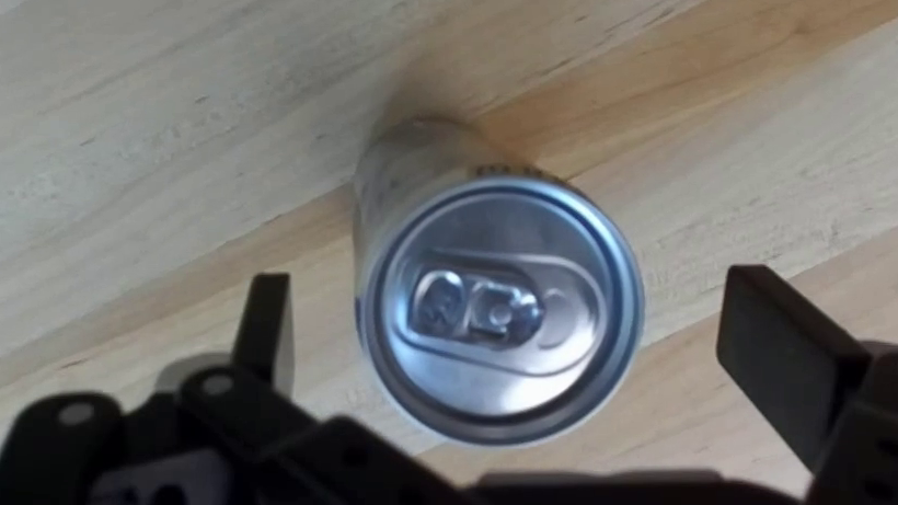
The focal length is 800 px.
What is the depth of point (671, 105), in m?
0.274
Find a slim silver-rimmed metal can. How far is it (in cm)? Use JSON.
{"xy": [502, 295], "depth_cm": 14.8}
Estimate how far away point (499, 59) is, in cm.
27.0
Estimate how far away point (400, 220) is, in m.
0.151
